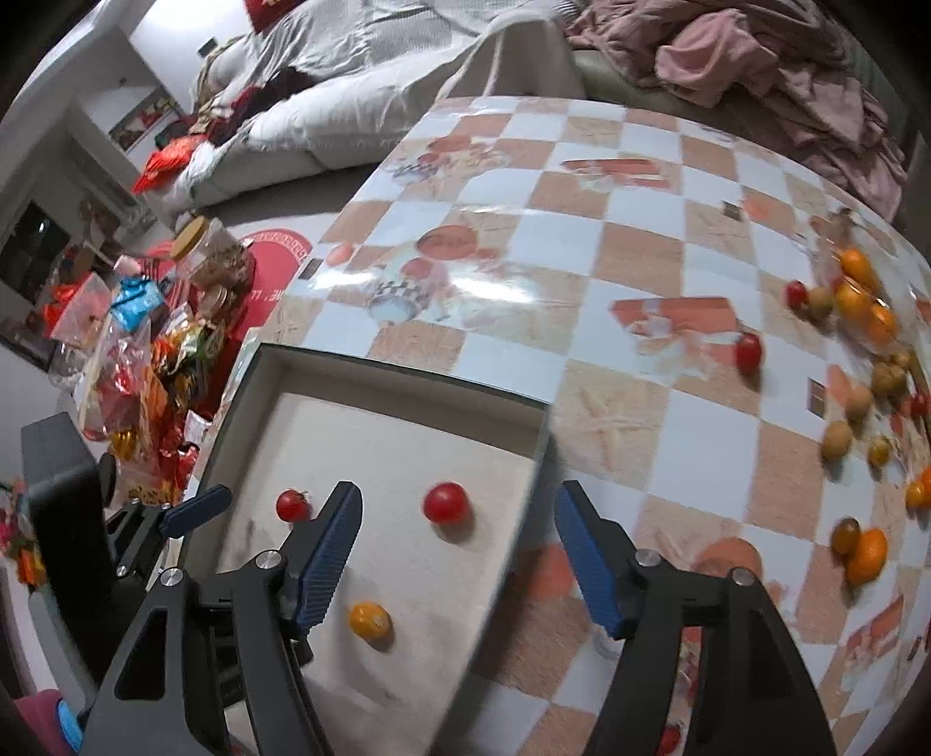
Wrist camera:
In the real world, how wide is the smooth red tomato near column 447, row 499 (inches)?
0.9 in.

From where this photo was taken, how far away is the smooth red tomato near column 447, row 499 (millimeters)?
172 mm.

